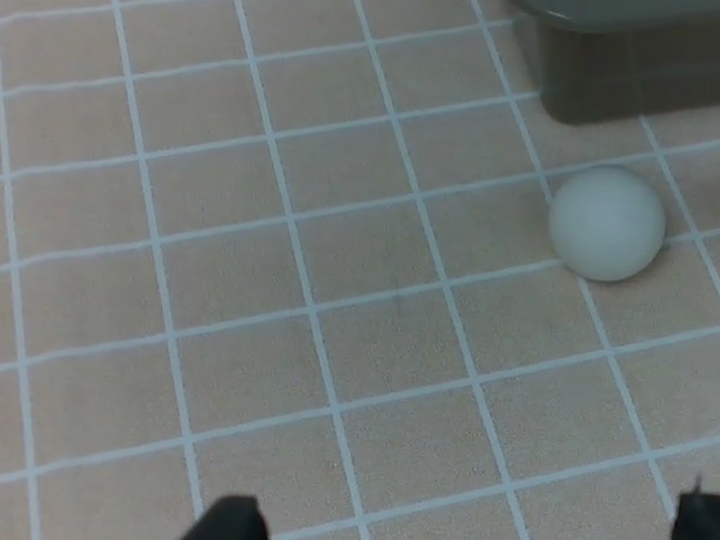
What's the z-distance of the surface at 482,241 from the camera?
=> 410 mm
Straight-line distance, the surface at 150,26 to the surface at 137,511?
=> 204 mm
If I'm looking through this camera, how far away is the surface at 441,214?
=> 417 mm
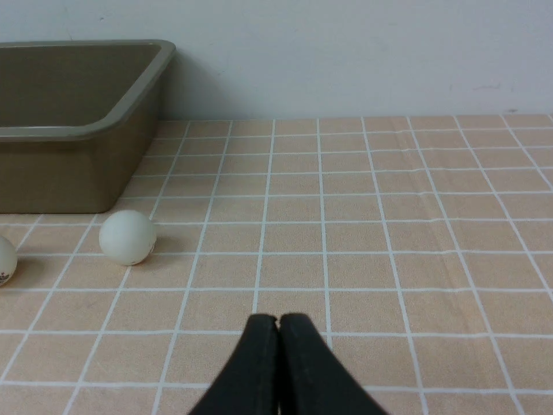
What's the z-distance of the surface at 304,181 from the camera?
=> 472 mm
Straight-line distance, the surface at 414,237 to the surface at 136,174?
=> 262 mm
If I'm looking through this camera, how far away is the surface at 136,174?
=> 495 mm
